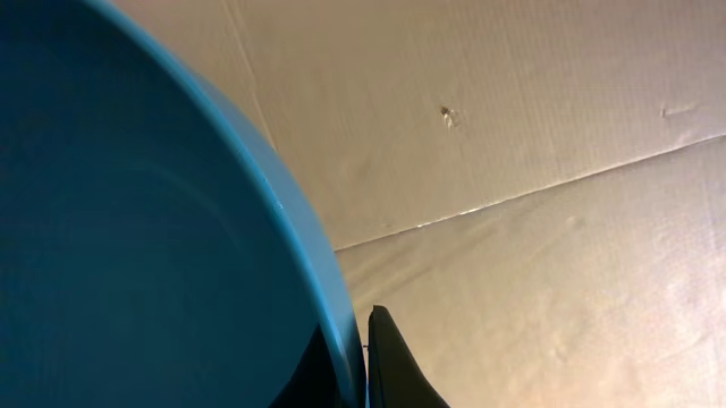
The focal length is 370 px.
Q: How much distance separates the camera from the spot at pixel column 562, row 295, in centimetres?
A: 41.6
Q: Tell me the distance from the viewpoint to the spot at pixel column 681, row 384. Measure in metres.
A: 0.418
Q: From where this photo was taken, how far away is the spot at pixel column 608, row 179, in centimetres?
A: 38.2
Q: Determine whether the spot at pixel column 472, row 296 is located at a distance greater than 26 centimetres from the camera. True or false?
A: true
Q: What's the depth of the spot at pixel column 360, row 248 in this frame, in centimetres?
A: 43.8
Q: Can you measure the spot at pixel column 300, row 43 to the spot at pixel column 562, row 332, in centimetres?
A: 44.3
